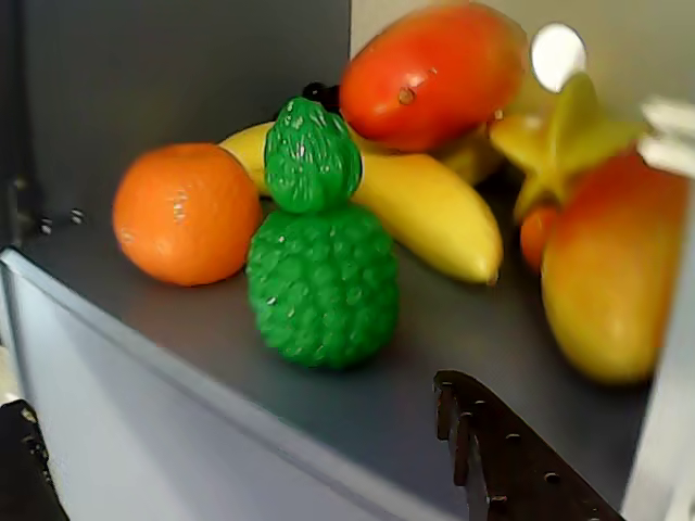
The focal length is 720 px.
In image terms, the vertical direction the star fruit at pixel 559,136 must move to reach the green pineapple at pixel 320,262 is down.
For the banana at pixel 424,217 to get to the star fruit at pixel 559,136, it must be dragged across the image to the right.
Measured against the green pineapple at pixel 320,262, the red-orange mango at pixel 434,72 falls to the right in the image.
